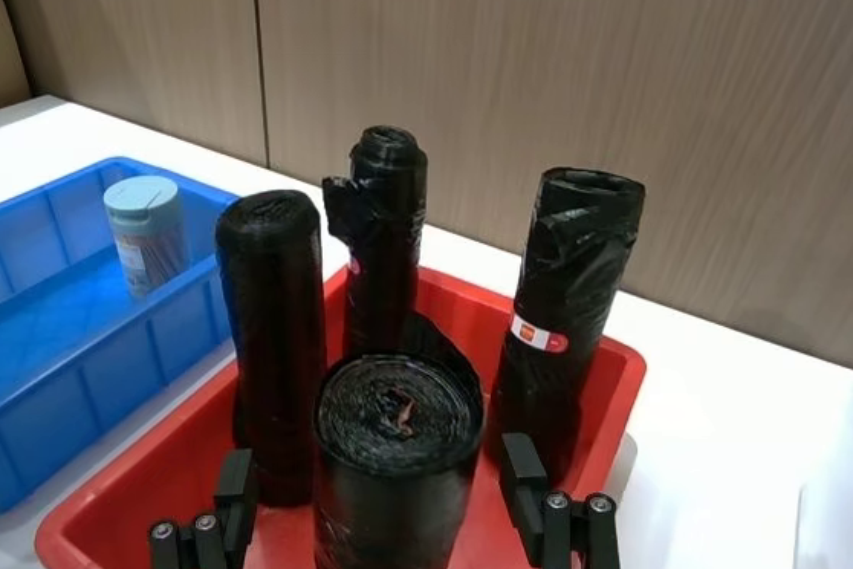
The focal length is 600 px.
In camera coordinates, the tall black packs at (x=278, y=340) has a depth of 25cm.
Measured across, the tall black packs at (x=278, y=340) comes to 4cm.
